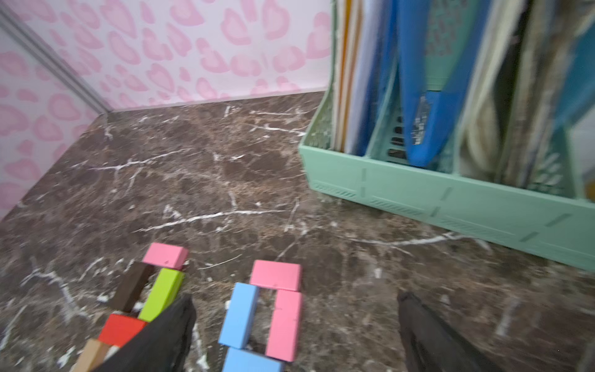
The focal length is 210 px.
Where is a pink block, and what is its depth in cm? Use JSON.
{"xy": [282, 345], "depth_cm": 21.9}
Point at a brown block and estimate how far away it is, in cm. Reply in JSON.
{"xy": [122, 301], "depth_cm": 28.6}
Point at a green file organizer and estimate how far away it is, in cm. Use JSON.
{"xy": [540, 221], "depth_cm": 18.3}
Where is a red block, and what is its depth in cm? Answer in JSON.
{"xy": [122, 327], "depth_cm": 26.7}
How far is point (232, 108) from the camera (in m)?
0.500
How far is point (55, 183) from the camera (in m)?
0.509
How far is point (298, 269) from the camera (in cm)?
25.5
